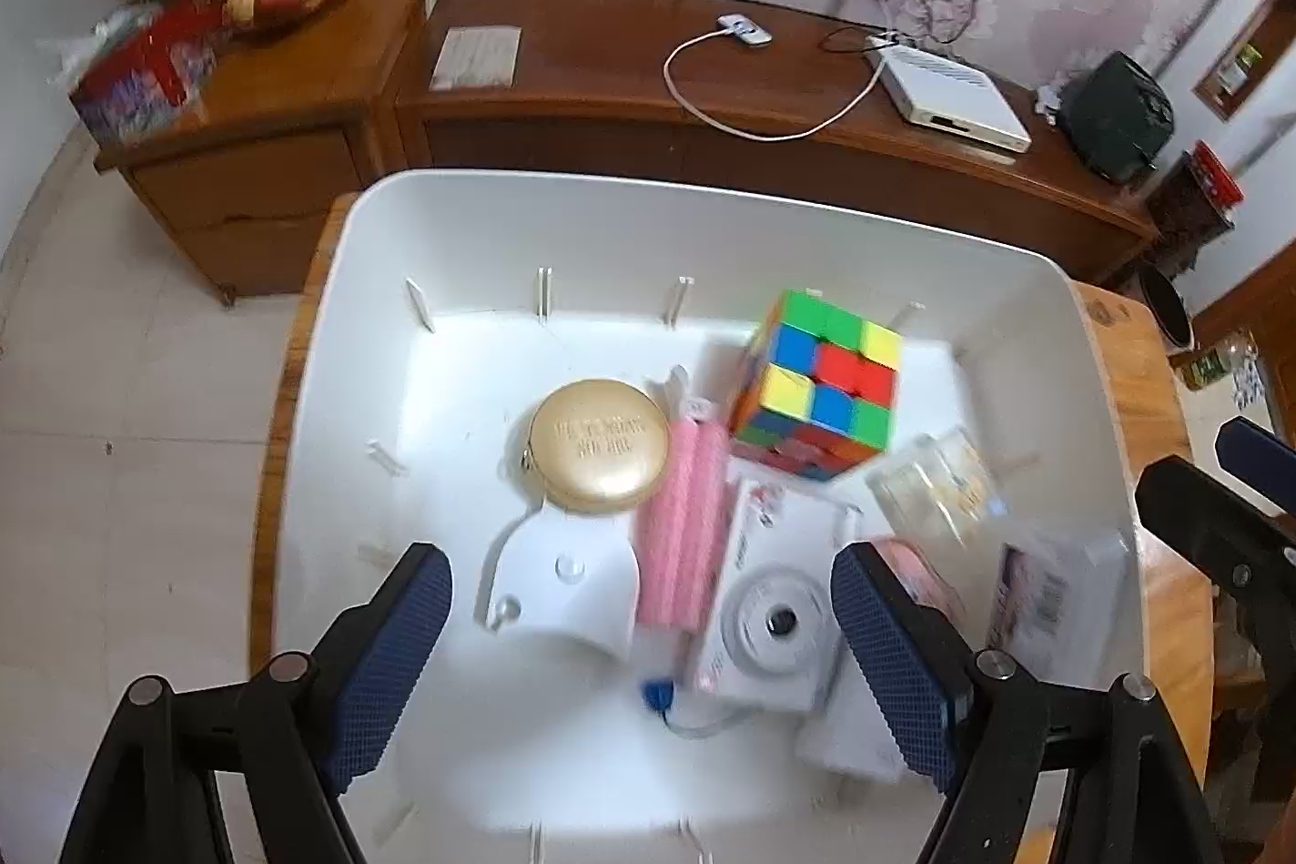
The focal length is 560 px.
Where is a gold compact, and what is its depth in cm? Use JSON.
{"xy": [596, 452], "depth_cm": 19.9}
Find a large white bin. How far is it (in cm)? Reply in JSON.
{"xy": [521, 813], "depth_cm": 17.1}
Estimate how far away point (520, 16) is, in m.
0.79
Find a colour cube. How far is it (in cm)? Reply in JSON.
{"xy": [818, 381], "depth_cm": 19.8}
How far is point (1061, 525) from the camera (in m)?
0.19
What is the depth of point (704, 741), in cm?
19.2
